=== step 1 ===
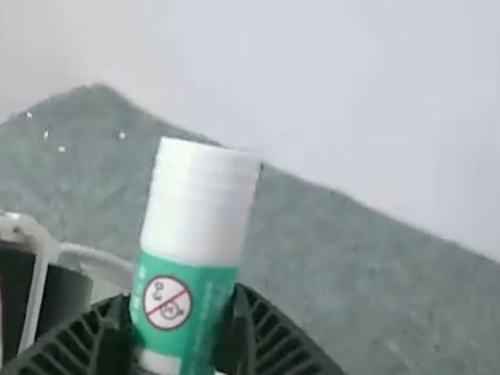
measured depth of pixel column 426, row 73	46.6 cm
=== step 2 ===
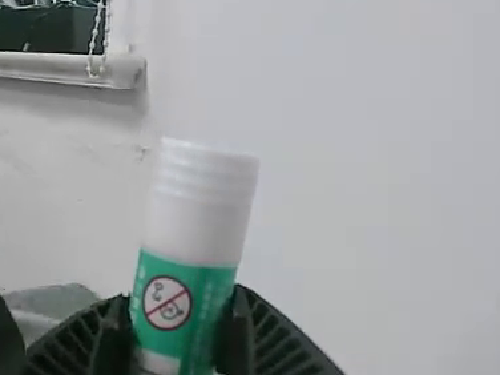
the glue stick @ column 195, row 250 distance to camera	11.8 cm
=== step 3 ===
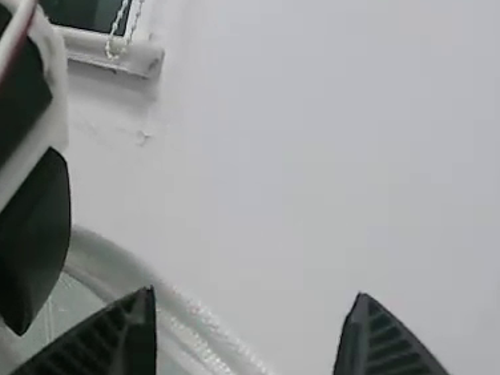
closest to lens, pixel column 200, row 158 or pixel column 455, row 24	pixel column 455, row 24
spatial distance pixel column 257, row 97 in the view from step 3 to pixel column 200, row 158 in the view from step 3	8.2 cm
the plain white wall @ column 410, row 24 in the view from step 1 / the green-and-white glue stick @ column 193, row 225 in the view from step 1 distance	38.1 cm
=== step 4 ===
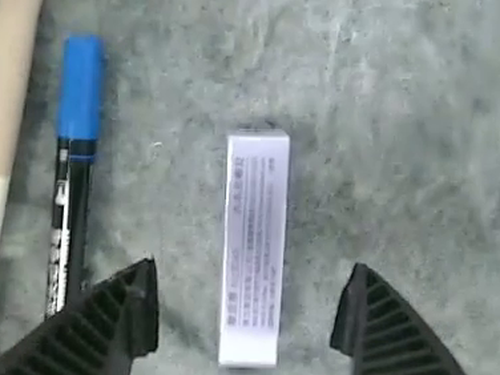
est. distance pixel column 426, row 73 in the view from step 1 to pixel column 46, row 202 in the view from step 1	37.9 cm
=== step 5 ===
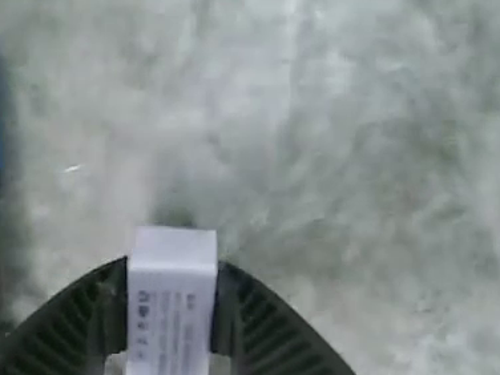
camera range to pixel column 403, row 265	13.5 cm
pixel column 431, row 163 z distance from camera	12.8 cm
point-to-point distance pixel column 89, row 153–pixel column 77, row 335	4.0 cm
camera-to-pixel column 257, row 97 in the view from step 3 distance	51.3 cm
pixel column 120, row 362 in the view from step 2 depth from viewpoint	11.8 cm
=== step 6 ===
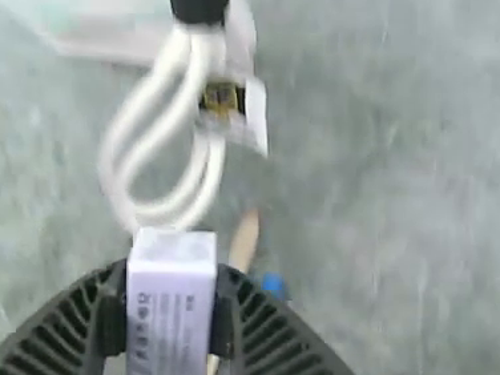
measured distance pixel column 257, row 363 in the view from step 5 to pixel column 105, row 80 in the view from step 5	6.3 cm
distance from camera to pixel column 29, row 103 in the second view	72.6 cm
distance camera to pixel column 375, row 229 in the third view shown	44.8 cm
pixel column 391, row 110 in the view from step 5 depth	12.4 cm
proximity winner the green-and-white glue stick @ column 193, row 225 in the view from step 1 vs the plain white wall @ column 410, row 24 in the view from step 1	the green-and-white glue stick
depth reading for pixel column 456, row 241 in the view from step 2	41.2 cm
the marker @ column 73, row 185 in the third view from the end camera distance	15.2 cm
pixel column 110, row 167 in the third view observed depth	62.4 cm
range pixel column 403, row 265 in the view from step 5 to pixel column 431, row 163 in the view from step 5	2.4 cm
